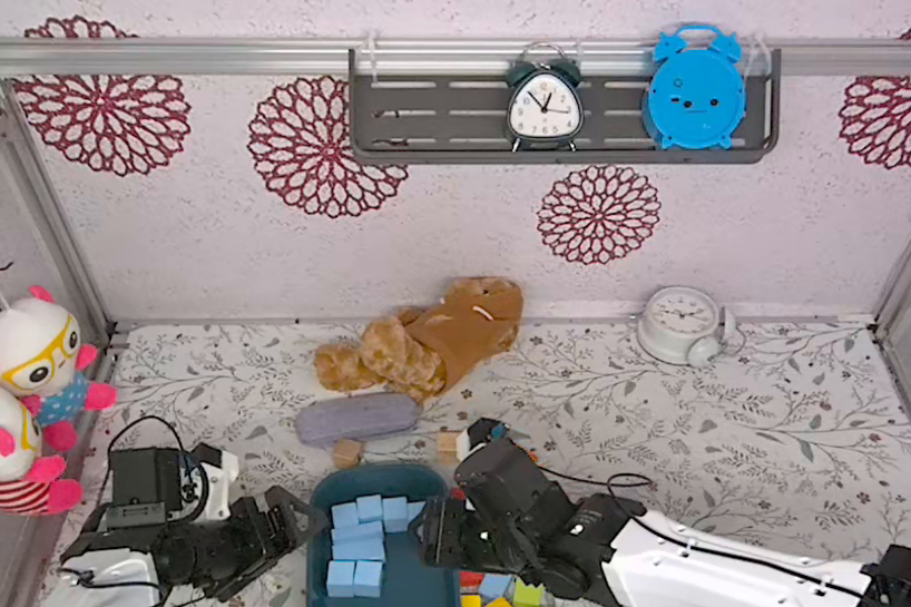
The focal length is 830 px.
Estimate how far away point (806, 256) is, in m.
1.198
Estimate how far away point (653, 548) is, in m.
0.597
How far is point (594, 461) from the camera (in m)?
1.089
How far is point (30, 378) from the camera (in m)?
0.957
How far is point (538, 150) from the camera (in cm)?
93.2
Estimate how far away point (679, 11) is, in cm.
93.1
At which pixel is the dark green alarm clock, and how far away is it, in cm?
(546, 105), 91.8 cm
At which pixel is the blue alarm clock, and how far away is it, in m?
(695, 94), 0.916 m
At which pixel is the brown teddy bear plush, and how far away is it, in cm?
(415, 352), 105.6 cm
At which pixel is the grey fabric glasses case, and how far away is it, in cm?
(320, 422), 108.8 cm
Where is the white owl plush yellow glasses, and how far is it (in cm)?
(33, 346), 95.1 cm
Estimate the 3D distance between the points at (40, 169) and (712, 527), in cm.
95.8
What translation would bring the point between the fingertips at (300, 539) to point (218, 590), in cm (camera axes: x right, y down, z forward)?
-6.6, 3.8, -7.7
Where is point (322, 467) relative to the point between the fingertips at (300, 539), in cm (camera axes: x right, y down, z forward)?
-0.5, -6.4, 17.9
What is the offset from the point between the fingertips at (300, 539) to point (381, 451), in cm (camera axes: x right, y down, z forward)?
7.0, -8.4, 19.4
